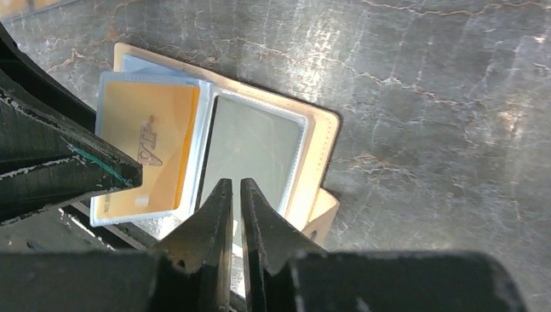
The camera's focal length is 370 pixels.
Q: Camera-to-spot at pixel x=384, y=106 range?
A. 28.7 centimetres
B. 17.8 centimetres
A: B
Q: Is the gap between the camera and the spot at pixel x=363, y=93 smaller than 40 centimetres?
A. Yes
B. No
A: A
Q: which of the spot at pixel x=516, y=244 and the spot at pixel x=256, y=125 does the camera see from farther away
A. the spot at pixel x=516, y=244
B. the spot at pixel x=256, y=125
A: B
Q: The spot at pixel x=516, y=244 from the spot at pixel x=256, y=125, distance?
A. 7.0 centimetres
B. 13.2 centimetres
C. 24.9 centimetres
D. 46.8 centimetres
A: B
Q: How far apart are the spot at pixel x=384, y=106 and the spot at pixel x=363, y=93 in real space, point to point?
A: 1.2 centimetres
